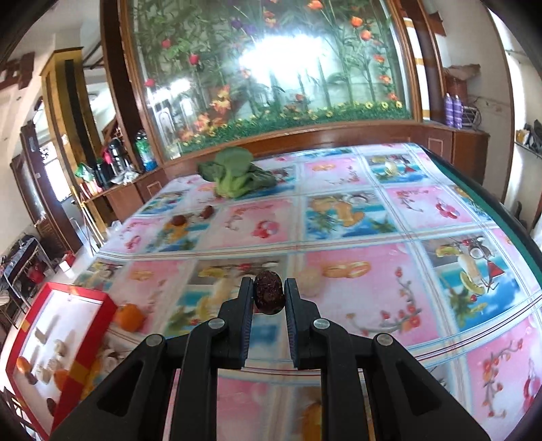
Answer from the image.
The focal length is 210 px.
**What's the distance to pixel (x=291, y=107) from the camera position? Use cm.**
About 109.4 centimetres.

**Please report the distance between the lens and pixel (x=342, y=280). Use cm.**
About 19.5 centimetres.

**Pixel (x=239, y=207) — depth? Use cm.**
About 37.7 centimetres.

